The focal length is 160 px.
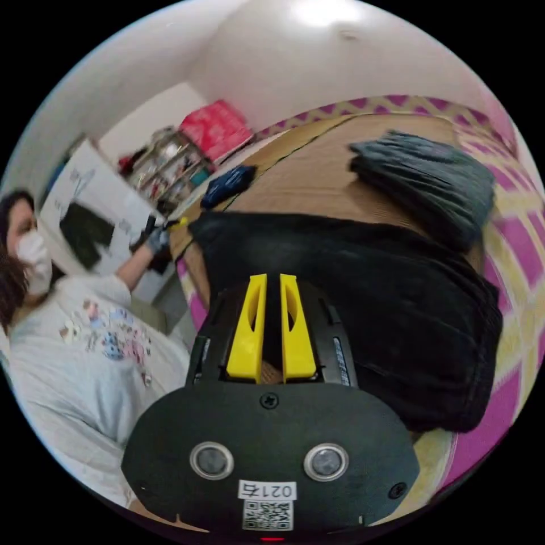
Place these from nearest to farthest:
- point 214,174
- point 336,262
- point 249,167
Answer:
point 336,262
point 249,167
point 214,174

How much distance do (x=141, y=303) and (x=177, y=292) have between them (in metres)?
0.590

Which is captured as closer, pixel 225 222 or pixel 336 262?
pixel 336 262

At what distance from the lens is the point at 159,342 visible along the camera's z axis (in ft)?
1.287

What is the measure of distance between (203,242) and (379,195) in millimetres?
613

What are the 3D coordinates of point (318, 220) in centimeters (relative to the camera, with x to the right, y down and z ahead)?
(10.4, -13.0, 34.6)

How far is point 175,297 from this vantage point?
7.200ft

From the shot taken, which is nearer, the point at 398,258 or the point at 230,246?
the point at 398,258

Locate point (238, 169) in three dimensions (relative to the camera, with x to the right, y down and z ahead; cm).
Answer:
(-19.8, -61.4, 78.2)

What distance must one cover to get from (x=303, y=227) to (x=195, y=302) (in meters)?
0.362

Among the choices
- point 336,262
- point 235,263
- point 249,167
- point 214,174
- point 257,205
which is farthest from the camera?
point 214,174

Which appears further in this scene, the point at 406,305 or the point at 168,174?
the point at 168,174

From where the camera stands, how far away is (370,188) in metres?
0.332

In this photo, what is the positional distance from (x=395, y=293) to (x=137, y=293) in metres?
3.204

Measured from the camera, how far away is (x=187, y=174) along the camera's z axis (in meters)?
2.213

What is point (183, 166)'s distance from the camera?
2.133 m

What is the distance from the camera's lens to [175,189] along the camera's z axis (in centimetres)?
222.1

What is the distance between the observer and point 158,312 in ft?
6.544

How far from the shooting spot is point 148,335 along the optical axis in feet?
1.247

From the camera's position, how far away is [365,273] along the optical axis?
0.223 metres

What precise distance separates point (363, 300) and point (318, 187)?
0.387m

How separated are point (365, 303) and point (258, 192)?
24.69 inches

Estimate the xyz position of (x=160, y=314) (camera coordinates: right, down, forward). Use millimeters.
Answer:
(-1672, 557, 2002)
